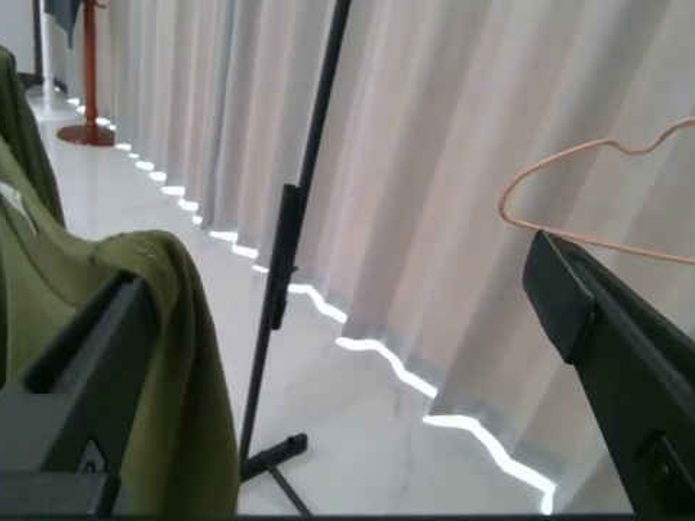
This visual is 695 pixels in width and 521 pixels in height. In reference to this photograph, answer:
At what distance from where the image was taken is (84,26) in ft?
8.955

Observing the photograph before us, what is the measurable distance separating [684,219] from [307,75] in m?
1.176

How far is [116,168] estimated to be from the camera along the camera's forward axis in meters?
2.607

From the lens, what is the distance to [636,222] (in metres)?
1.023

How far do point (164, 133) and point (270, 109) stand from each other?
945 millimetres

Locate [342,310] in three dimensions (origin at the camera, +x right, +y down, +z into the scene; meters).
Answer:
(-0.019, 0.183, 1.716)

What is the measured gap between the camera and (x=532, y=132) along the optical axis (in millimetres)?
1151

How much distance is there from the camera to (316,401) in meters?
1.397

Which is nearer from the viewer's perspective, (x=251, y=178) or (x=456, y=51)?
(x=456, y=51)

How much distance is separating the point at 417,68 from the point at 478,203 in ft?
1.347

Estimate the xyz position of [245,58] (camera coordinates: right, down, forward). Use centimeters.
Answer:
(-40.8, -80.8, 184.9)

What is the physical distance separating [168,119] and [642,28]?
6.771ft

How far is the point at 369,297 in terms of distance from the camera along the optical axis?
160.2cm

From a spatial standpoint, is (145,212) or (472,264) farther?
(145,212)

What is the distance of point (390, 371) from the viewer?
61.96 inches

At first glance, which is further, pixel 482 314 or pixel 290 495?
pixel 482 314

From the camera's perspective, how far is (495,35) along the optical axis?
1177mm

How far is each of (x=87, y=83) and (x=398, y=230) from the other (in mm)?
2518

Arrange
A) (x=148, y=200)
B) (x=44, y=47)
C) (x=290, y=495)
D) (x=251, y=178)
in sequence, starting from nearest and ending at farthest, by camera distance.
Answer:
(x=290, y=495) → (x=251, y=178) → (x=148, y=200) → (x=44, y=47)

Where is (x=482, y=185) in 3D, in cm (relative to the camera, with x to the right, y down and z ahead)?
(35.4, -19.5, 125.8)

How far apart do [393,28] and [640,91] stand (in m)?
0.681

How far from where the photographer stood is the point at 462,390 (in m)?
1.392

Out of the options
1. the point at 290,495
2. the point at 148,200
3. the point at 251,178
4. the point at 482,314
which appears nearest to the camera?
the point at 290,495
